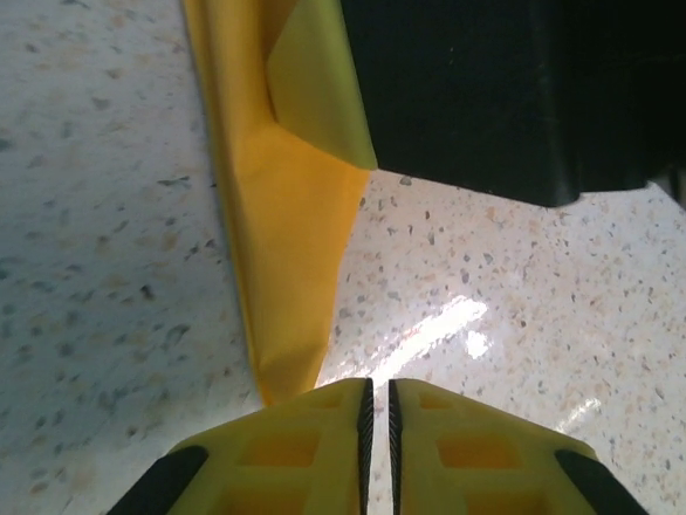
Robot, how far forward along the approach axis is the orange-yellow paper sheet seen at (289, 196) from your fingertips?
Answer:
approximately 3.9 centimeters
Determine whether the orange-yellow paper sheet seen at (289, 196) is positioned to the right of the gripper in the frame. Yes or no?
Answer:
no
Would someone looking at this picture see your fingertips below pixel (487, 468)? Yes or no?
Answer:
no
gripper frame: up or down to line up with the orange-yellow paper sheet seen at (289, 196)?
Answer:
up
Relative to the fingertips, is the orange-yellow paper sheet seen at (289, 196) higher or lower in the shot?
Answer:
higher
